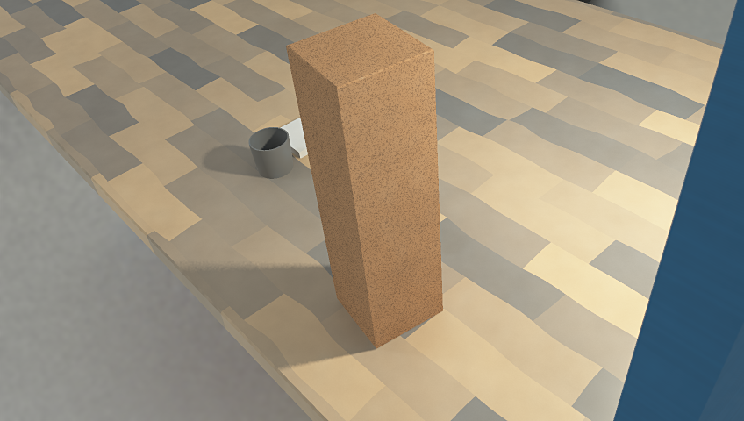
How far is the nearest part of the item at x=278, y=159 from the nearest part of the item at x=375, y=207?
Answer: 194 mm
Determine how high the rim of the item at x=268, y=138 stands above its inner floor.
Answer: 38 mm
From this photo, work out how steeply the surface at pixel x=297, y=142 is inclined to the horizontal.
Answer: 0°
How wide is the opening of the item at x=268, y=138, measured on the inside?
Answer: 43 mm
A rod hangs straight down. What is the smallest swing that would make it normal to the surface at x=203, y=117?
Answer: 0°
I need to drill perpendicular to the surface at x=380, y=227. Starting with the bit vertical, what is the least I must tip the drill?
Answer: 90°
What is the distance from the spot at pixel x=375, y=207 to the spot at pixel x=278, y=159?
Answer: 295 mm
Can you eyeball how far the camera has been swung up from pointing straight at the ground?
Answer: 48°
